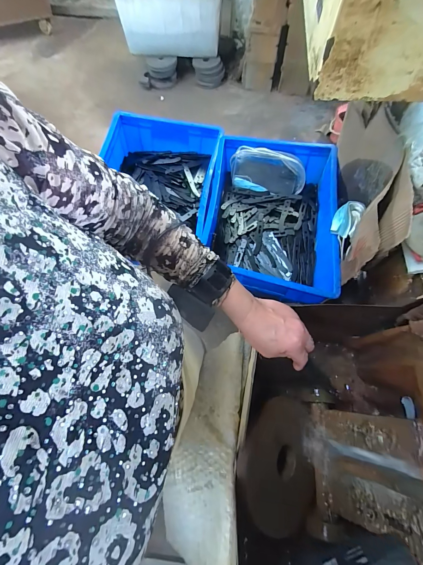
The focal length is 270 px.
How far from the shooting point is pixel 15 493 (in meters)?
0.131

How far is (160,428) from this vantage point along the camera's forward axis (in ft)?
0.632

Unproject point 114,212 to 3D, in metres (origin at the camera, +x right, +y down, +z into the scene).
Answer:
(-0.101, -0.072, 0.276)

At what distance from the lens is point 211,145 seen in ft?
2.570

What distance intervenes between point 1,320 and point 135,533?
0.509ft

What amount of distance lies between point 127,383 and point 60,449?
1.93 inches

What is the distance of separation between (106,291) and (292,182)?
2.275 ft

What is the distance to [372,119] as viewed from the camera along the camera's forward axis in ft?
1.613

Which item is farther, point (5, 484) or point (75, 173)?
point (75, 173)

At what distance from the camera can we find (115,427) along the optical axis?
0.561 feet

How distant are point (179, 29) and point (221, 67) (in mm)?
358

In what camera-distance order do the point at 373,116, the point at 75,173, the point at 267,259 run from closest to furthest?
1. the point at 75,173
2. the point at 373,116
3. the point at 267,259

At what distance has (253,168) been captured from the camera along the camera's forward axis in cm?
74.9

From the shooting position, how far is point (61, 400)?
15.3cm

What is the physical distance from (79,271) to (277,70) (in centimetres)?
255.5

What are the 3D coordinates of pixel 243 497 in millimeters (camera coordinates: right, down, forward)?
(46, 310, 384)

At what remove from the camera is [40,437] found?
0.141 metres

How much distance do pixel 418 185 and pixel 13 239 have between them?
0.498m

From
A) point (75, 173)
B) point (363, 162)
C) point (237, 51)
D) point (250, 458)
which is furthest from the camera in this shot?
point (237, 51)

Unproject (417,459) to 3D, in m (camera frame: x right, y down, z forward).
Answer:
(0.273, 0.235, 0.352)

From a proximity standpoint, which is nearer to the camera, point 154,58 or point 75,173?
point 75,173

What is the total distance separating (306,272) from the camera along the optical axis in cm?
66.1
